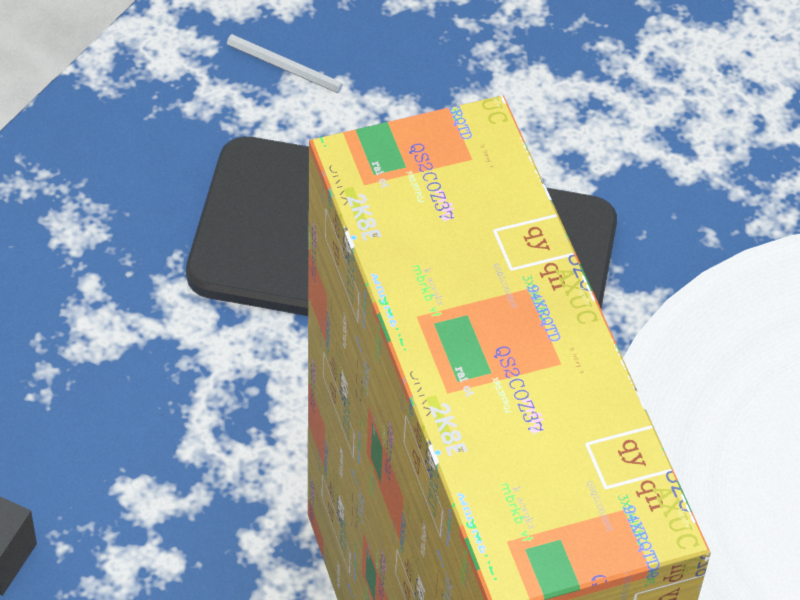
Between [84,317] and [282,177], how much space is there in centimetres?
8.9

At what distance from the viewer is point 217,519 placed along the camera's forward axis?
0.818 metres

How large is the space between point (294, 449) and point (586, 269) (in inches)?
4.89

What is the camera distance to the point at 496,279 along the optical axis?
633 millimetres

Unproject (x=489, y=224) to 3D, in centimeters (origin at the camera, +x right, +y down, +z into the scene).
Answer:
(2.3, -2.0, 64.3)

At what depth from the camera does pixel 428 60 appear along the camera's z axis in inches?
36.86

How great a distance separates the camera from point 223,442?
0.835 meters

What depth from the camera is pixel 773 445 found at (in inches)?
32.94

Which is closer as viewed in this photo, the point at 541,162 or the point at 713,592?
the point at 713,592

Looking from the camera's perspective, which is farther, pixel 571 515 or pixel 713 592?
pixel 713 592

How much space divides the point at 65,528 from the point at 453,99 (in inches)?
8.98

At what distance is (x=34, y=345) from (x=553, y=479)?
12.02 inches

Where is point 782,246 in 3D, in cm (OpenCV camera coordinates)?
(13.4, -1.9, 86.7)

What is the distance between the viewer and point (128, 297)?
34.18 inches

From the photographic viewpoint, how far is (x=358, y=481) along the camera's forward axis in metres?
0.710

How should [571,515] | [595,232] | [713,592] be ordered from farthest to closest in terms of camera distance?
[595,232]
[713,592]
[571,515]

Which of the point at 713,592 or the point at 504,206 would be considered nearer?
the point at 504,206

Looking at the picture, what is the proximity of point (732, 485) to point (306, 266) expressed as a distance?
0.548ft

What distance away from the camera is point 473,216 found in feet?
2.114

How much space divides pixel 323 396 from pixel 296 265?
5.59 inches

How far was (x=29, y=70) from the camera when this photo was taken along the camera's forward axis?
70.93 inches

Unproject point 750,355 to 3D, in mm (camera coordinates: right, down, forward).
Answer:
(121, 19, 852)

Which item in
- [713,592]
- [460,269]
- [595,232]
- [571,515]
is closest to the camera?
[571,515]
